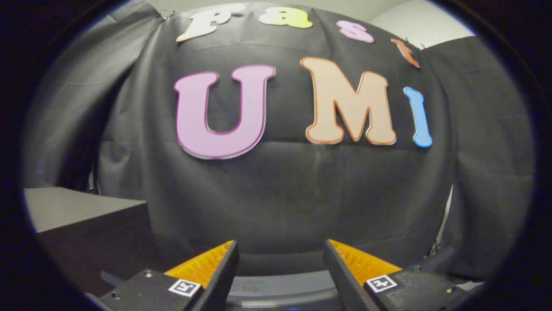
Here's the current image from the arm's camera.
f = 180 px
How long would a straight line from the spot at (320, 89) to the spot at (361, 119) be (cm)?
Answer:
14.7 cm
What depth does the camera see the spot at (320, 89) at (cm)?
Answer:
43.9 cm
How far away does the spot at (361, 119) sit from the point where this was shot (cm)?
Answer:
44.4 cm
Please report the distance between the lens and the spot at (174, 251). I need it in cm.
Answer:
38.0 cm
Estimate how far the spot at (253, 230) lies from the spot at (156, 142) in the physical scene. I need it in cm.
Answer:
38.1 cm
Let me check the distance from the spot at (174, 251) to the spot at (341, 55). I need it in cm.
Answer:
88.3 cm
